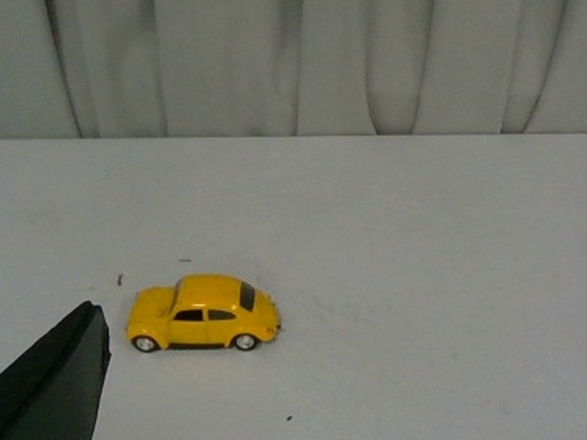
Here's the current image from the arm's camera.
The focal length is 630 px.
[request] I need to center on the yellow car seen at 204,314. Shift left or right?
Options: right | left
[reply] left
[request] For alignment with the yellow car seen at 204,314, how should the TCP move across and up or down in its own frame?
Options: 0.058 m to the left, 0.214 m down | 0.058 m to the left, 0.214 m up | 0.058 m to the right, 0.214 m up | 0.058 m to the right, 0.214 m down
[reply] 0.058 m to the left, 0.214 m down
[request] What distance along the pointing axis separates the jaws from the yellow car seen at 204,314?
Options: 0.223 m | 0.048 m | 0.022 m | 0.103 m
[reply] 0.223 m
